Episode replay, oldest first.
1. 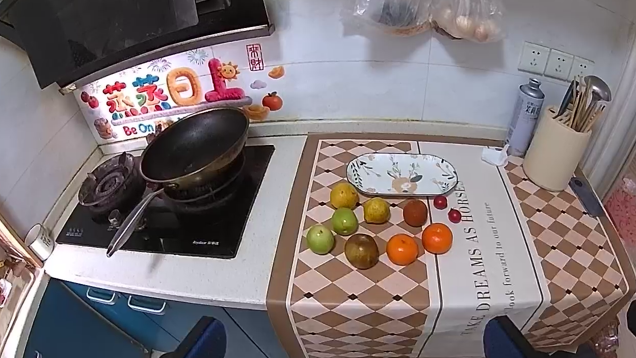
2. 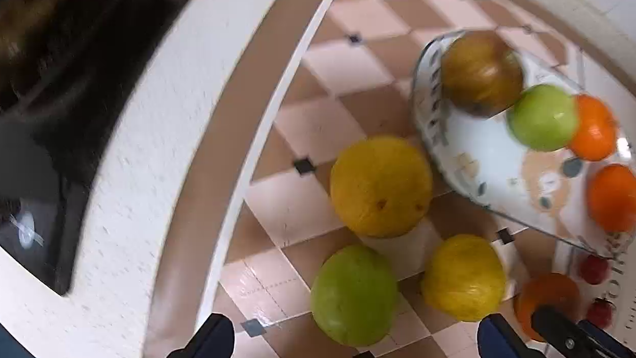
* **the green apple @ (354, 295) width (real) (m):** 0.052
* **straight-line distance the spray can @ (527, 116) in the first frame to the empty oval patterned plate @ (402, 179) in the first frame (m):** 0.419
